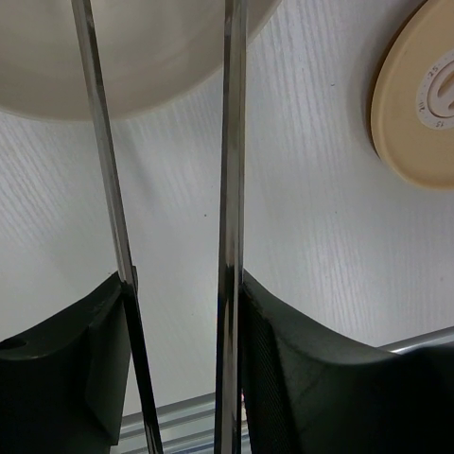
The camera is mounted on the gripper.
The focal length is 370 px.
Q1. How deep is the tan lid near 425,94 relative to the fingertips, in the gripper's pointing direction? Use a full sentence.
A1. Along where the gripper points, the separation between its tips and the tan lid near 425,94 is 9.6 centimetres.

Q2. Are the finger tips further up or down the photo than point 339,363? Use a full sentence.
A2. In the photo, the finger tips appear further up.

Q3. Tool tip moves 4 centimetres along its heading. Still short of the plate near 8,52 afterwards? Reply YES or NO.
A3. YES.

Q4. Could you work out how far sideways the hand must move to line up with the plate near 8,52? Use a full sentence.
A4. The side-to-side move that centers the gripper on the plate near 8,52 is 8.1 centimetres left.

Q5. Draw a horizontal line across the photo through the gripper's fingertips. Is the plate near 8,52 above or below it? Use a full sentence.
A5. The plate near 8,52 appears above the gripper's fingertips in the photo.

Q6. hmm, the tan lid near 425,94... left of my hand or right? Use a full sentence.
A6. For alignment with the tan lid near 425,94, the direction of travel is right.

